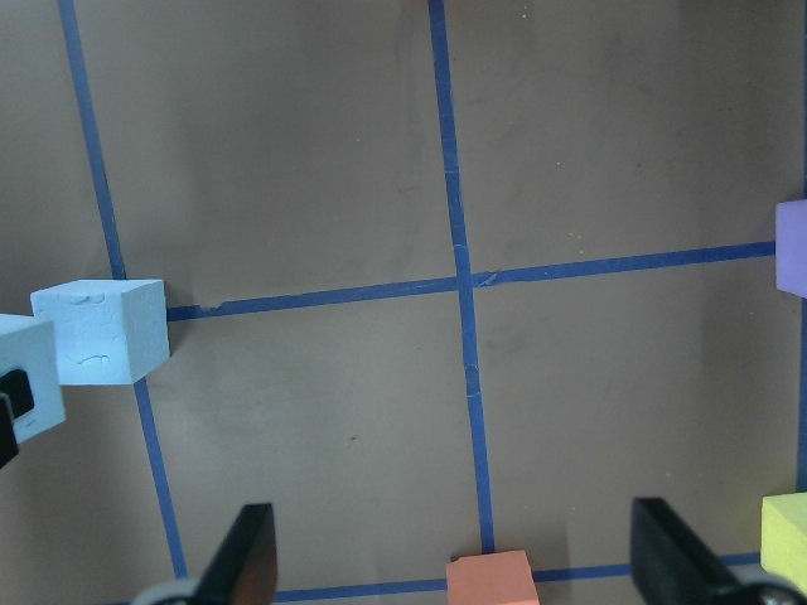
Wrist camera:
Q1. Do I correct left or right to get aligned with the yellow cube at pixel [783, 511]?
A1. right

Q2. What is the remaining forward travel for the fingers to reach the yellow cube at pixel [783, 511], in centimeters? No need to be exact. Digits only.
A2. 25

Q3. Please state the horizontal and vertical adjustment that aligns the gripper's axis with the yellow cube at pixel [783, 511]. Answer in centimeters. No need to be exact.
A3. right by 26, down by 12

